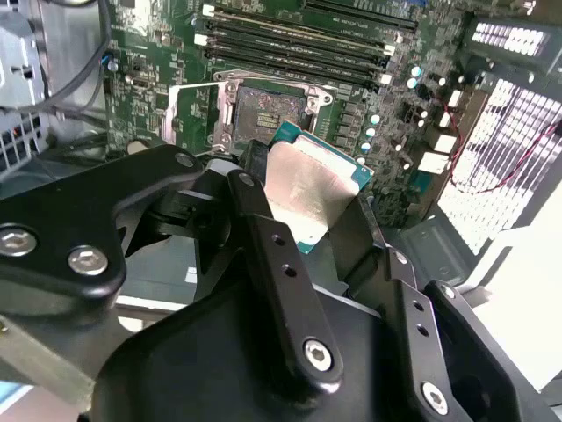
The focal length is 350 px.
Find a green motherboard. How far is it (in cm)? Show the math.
Location: (213, 74)
Endpoints: (109, 113), (434, 113)
Apparent span = 434 - 109 = 325 px
Real span ≈ 28.9 cm
Depth = focal length × real span / apparent span = 350 × 28.9 / 325 = 31.1 cm
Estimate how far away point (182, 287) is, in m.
0.240
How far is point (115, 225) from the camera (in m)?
0.075
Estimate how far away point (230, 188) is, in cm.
10.5
